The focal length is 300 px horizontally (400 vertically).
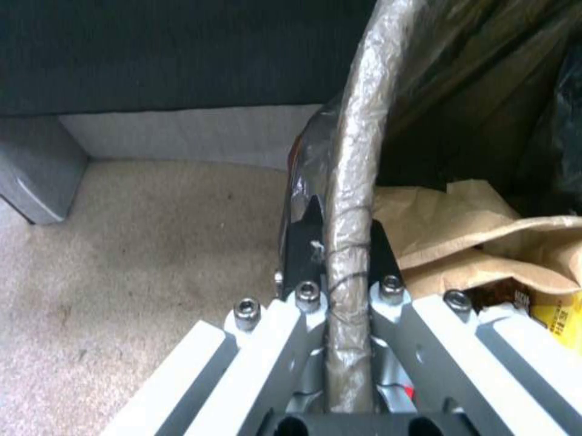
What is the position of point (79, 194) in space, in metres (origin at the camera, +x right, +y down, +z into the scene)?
(-0.402, -0.038, 0.559)

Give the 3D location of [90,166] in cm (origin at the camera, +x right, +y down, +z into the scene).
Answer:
(-40.3, -8.1, 59.0)

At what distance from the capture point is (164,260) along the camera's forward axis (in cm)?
48.9

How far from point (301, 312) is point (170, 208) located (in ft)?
1.625

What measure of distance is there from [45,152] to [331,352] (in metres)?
0.597

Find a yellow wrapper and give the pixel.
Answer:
(558, 320)

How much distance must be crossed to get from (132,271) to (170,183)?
141 mm

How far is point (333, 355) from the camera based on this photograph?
0.307 ft

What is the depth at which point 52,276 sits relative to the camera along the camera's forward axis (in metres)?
0.486

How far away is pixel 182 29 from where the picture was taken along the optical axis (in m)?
0.227

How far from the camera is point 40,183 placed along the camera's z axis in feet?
1.595

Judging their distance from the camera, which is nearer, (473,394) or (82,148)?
(473,394)

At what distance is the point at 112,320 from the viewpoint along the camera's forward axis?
44.8cm

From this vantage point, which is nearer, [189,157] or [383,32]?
[383,32]

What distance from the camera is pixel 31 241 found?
519 mm

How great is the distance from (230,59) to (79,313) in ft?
1.335

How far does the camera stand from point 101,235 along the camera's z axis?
0.516m

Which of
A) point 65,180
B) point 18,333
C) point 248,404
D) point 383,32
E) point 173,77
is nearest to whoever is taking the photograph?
point 248,404
